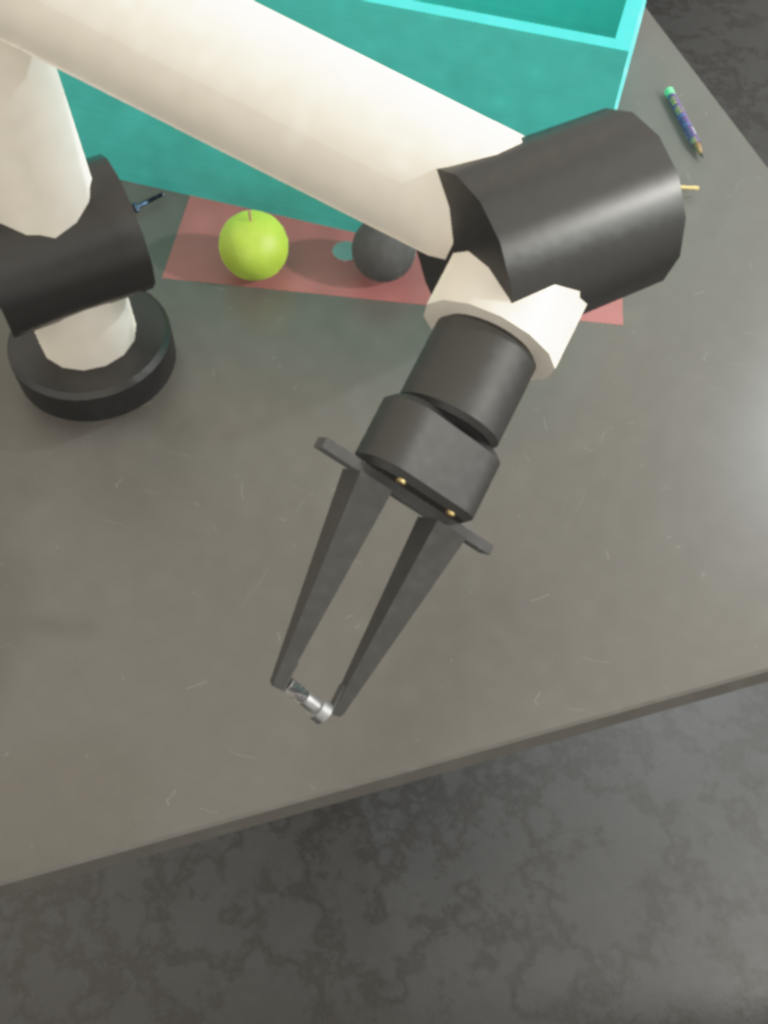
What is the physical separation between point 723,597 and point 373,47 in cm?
49.1

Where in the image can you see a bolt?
(310, 702)

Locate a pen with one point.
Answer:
(683, 120)

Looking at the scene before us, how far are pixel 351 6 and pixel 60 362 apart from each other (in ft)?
1.139

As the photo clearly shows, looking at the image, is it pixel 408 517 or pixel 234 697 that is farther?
pixel 408 517

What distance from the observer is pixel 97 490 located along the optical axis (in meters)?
0.718

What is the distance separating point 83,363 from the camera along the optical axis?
0.730 meters

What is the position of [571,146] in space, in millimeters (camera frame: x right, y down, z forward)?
(94, -184, 470)

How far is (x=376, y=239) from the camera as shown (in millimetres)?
797

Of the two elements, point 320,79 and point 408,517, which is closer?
point 320,79

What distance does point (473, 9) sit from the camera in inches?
42.07

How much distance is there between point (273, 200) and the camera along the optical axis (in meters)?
0.873

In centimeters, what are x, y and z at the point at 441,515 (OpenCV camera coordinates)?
(3.0, 0.2, 48.7)

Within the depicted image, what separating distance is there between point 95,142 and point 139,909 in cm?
90.8

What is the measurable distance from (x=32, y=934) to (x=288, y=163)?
105.8cm

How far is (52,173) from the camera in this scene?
1.980ft

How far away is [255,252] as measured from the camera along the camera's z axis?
31.39 inches

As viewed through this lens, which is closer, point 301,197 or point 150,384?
point 150,384

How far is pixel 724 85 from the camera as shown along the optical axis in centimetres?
214.4
